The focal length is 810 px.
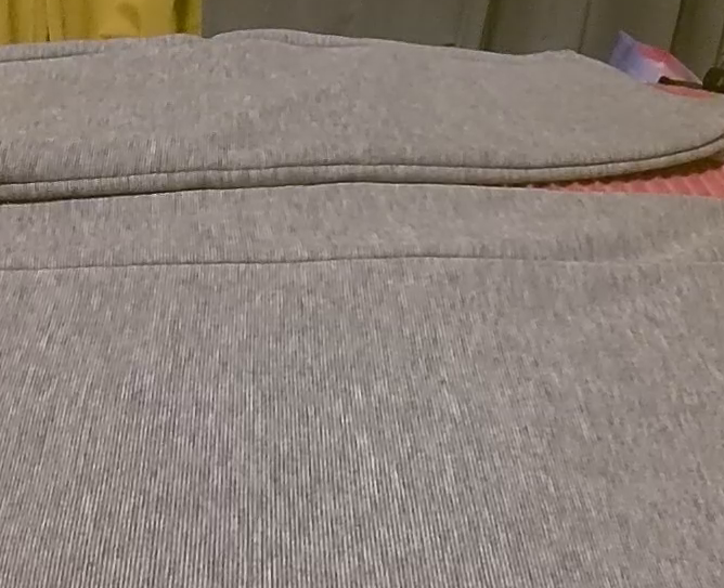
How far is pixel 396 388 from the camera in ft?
0.701

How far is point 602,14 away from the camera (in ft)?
4.475

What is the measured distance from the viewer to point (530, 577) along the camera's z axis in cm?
16.9

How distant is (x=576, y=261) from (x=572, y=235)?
1.8 cm

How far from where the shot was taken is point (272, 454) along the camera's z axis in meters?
0.188

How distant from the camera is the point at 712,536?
191 mm

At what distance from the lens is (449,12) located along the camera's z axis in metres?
1.298

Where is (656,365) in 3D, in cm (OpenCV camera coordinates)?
(9.5, 2.1, 24.5)

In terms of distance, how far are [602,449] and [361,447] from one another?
0.222 feet

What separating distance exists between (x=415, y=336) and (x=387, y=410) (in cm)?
3.4

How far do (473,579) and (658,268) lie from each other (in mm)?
174

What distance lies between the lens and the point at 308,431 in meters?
0.196

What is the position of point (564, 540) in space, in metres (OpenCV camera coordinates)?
(0.049, 0.058, 0.180)

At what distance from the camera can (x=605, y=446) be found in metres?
0.209

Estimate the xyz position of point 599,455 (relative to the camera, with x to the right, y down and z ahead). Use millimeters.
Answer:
(65, 42, 207)

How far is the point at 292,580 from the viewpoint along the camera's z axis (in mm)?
159
